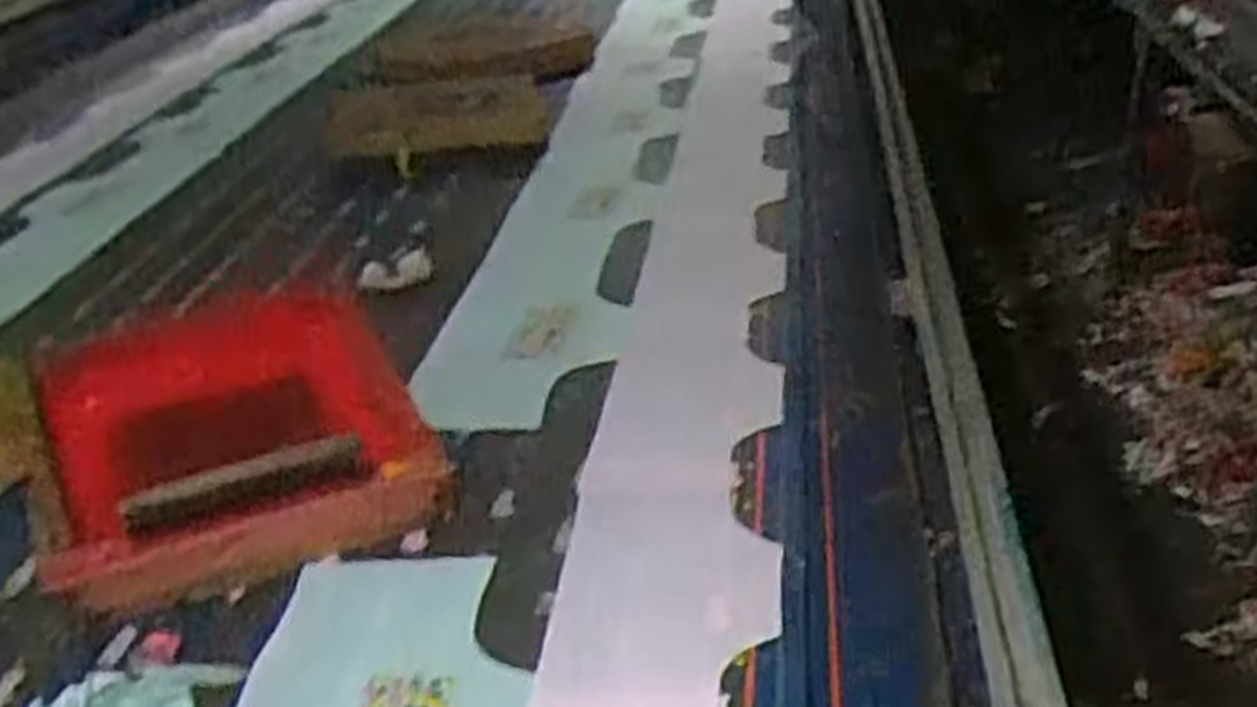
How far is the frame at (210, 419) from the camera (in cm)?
83.2
